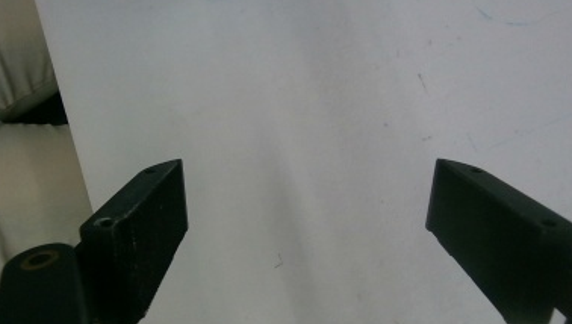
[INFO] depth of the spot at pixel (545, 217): 6.9 centimeters
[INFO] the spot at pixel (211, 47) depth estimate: 22.8 centimeters
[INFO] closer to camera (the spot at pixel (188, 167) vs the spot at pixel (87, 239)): the spot at pixel (87, 239)
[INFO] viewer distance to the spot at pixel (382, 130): 22.3 centimeters
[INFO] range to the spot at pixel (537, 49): 23.9 centimeters
